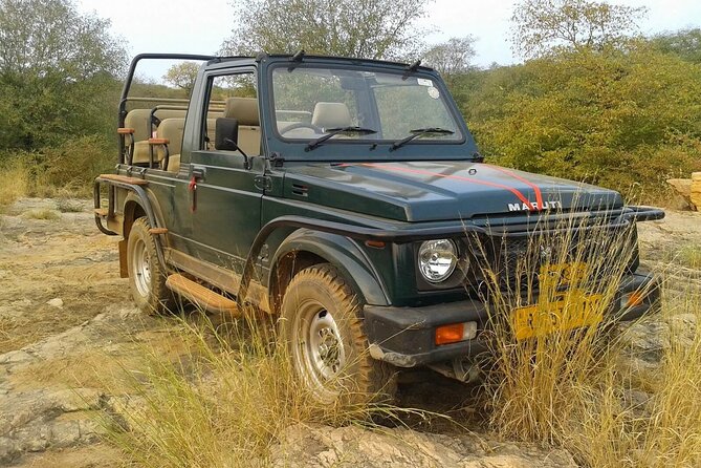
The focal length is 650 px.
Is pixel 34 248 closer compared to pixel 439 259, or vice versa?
pixel 439 259

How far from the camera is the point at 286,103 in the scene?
398 cm

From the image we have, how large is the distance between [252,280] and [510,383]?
1628 millimetres

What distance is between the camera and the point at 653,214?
11.6 ft

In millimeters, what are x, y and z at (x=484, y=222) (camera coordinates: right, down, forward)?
(602, -49, 2936)

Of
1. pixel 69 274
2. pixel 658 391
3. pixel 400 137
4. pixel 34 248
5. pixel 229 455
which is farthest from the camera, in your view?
pixel 34 248

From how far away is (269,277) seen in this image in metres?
3.51

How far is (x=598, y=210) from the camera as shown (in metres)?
3.28

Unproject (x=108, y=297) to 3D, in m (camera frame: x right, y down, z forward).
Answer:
(-2.29, 0.60, 6.18)

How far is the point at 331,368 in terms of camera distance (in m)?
3.19

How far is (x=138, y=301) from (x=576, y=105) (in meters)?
10.4

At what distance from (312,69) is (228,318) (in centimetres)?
207

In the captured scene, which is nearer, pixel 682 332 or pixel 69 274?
pixel 682 332

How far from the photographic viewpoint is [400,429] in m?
2.89

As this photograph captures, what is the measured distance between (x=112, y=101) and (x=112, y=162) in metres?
3.95

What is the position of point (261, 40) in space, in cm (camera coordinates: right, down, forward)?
(-369, -800, 2709)

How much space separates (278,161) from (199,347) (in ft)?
3.83

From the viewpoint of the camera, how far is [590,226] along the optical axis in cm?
310

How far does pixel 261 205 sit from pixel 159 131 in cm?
222

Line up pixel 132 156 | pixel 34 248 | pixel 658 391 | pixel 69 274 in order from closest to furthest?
pixel 658 391 < pixel 132 156 < pixel 69 274 < pixel 34 248

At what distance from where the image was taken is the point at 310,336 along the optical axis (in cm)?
331

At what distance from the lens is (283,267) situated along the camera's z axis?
3.51 metres

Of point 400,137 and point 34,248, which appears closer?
point 400,137
